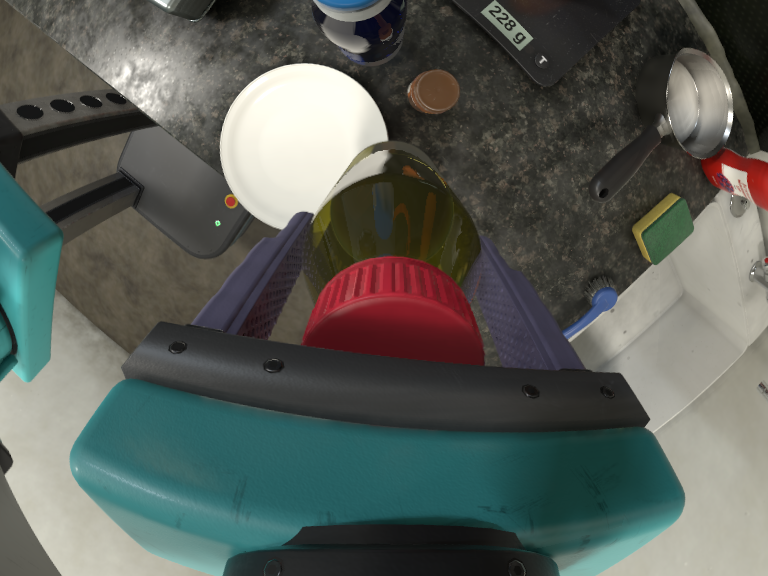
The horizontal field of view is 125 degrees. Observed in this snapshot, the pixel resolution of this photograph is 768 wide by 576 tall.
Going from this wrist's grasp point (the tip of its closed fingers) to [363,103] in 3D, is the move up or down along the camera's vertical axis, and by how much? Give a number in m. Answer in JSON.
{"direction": "up", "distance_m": 0.171}

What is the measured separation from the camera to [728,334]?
654 mm

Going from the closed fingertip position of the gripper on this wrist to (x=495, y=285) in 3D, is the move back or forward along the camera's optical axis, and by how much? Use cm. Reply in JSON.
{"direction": "back", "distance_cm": 4.8}

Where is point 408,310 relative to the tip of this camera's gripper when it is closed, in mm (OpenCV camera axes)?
(2, 34, -109)

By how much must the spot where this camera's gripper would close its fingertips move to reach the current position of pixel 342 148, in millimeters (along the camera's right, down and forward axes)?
(-52, -131, 171)

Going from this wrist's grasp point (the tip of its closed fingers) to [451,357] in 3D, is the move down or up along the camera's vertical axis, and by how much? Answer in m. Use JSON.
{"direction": "down", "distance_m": 0.049}

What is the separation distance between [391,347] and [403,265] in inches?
1.02

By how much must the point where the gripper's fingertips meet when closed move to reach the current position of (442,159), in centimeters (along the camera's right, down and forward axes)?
(6.3, -12.2, 18.0)

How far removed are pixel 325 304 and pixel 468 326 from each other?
0.043 m

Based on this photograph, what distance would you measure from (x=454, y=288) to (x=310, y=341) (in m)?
0.048

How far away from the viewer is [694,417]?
26.48 inches

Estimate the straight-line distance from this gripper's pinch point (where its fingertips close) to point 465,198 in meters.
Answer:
0.237

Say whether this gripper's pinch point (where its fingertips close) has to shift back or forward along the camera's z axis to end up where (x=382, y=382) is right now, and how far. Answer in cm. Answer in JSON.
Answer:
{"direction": "back", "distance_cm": 13.4}

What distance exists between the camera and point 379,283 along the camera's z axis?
10.2 cm

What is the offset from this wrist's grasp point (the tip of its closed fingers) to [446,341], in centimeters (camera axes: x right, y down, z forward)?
(1.4, 4.3, -10.4)

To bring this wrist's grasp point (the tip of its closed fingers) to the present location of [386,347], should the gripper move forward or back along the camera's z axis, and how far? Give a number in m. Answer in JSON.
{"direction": "back", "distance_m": 0.103}

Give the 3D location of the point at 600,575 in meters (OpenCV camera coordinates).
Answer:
(0.588, 0.780, 0.595)

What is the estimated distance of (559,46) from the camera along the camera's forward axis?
295 mm

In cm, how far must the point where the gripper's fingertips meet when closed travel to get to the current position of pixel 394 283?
10.9

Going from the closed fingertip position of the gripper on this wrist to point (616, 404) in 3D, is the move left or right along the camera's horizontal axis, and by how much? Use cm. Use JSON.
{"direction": "right", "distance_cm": 5.4}
